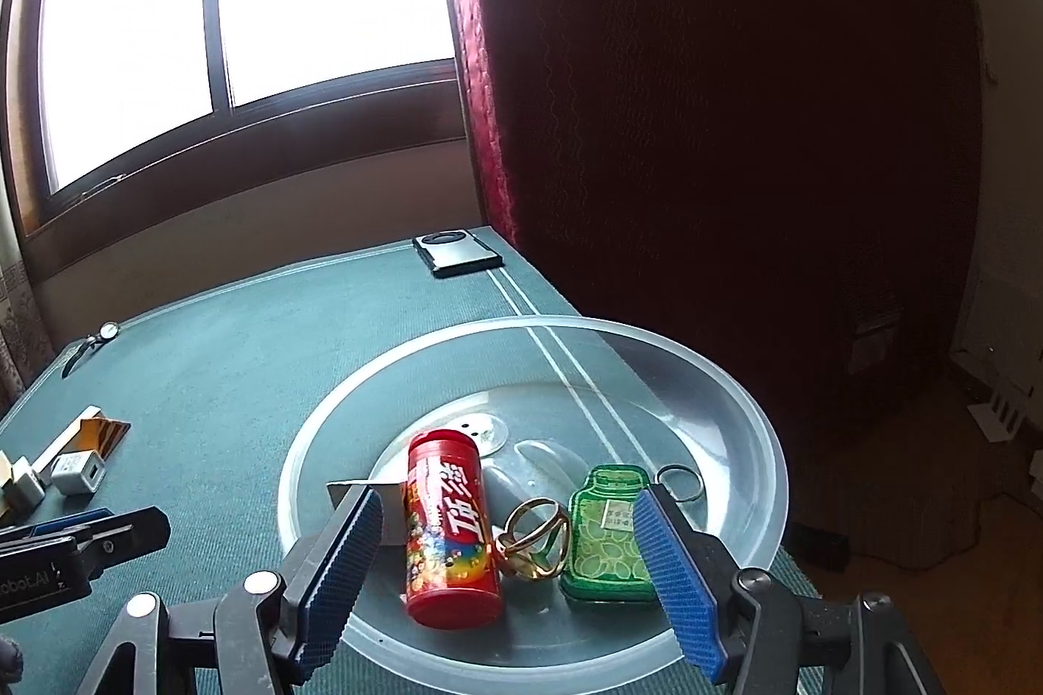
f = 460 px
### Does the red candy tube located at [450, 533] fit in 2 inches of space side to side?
yes

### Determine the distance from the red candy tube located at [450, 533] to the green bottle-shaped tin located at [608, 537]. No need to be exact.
About 2 inches, straight-line.

